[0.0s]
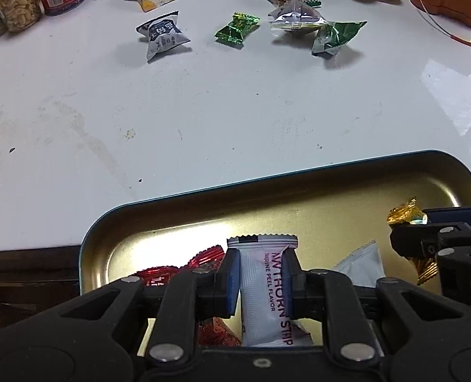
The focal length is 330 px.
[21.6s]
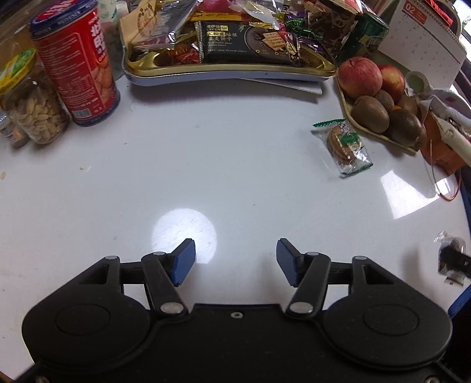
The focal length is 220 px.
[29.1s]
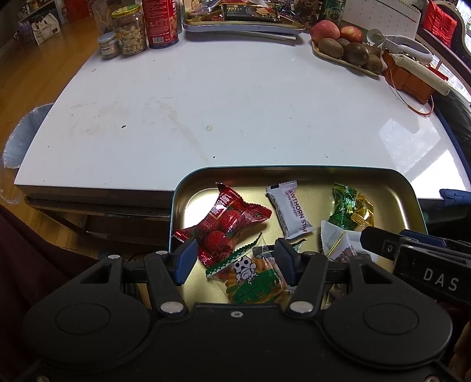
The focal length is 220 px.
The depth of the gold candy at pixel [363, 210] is 22.6 cm.
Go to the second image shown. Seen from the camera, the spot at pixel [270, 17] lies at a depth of 24.0 cm.
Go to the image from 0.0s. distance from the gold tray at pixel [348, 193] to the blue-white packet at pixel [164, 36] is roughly 24.9 cm
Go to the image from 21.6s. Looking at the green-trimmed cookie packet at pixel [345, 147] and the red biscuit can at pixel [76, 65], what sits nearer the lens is the red biscuit can.
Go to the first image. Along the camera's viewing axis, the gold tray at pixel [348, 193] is 24.7 cm out.
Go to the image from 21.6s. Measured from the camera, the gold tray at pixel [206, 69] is 22.3 cm away.
